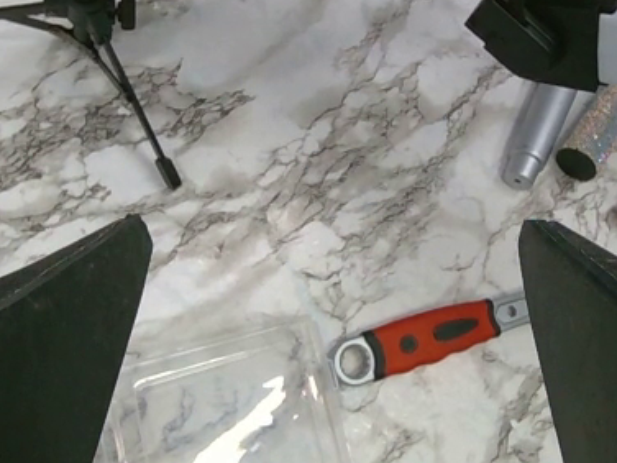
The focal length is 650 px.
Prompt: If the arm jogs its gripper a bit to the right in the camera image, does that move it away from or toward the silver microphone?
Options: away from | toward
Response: toward

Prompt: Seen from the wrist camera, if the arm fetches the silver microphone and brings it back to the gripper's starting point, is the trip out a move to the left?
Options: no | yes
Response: no

